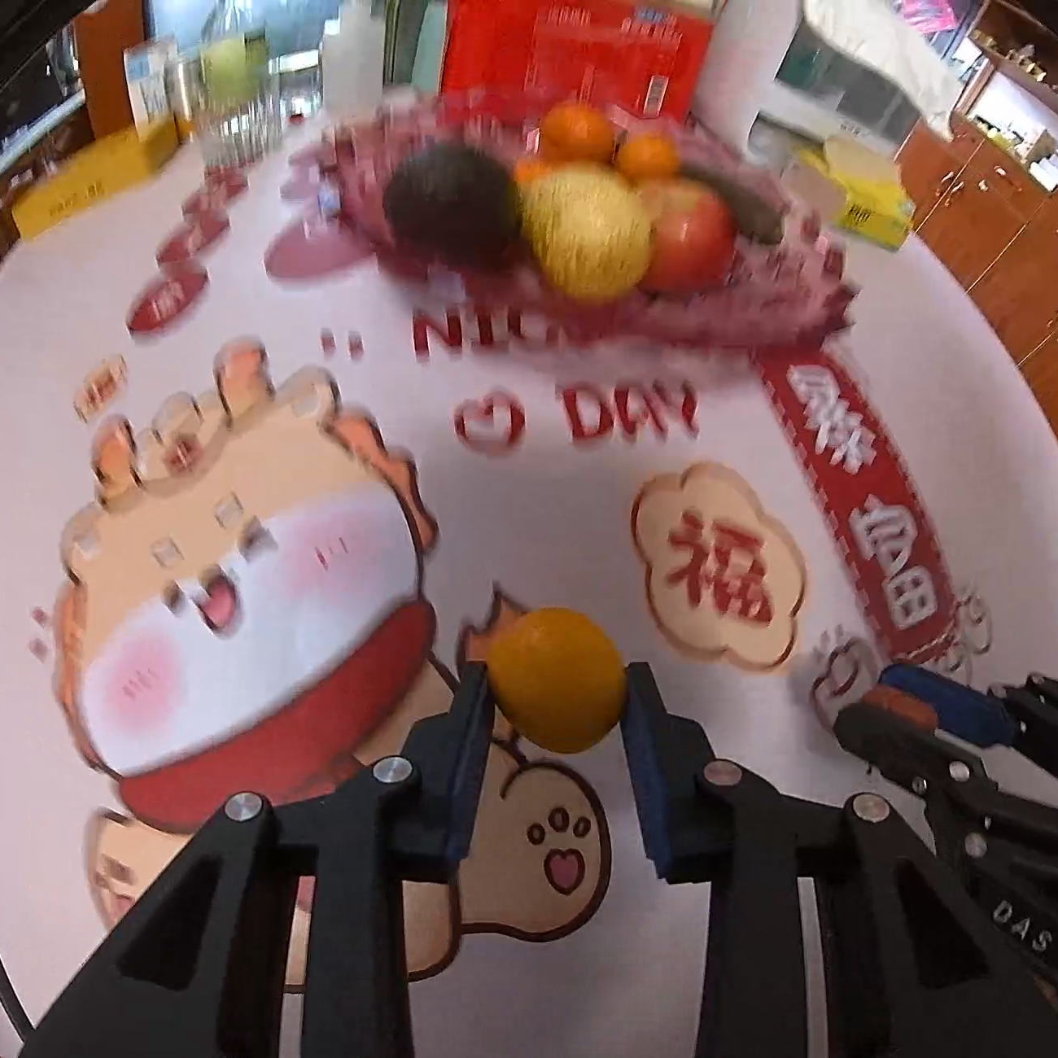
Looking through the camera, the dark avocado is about 156 mm away.
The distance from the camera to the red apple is 206 mm.
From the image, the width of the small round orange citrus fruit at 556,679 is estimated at 29 mm.
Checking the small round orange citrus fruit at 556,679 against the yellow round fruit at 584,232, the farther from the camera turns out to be the yellow round fruit.
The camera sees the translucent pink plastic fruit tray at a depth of 208 mm.
